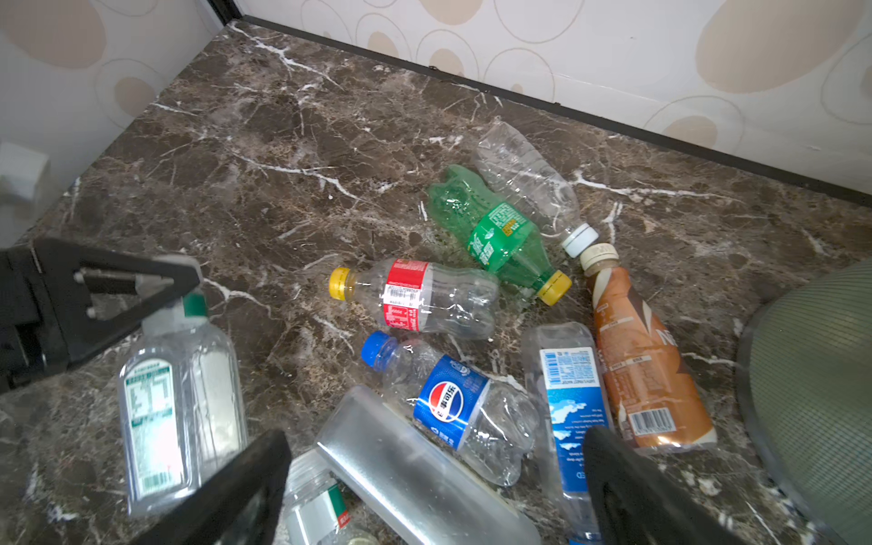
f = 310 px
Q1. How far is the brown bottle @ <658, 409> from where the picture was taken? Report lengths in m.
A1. 0.21 m

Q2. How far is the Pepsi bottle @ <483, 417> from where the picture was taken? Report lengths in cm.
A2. 22 cm

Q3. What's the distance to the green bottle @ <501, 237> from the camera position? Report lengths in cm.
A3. 27 cm

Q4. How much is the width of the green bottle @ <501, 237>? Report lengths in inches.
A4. 2 in

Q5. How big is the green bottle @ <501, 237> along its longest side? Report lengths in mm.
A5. 153 mm

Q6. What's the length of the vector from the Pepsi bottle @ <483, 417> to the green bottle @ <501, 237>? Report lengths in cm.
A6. 14 cm

